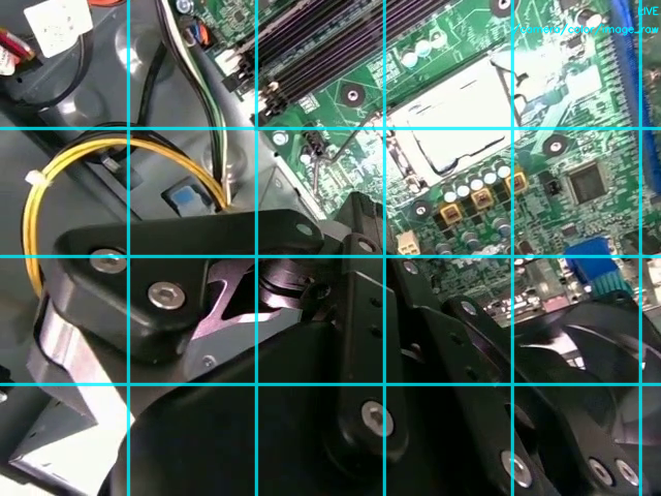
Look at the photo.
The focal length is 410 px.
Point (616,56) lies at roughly 0.181m from the camera.
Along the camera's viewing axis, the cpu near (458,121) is 0.198m out.
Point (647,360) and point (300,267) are 0.160m apart.
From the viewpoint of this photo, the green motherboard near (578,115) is 0.198m away.
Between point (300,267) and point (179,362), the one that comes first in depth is point (179,362).
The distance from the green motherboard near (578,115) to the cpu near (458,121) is 0.060m.
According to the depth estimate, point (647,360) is 0.170m from the camera.
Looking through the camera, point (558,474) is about 0.082m away.
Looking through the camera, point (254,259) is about 0.098m away.
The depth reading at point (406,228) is 0.243m.
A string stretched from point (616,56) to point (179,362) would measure 0.217m.
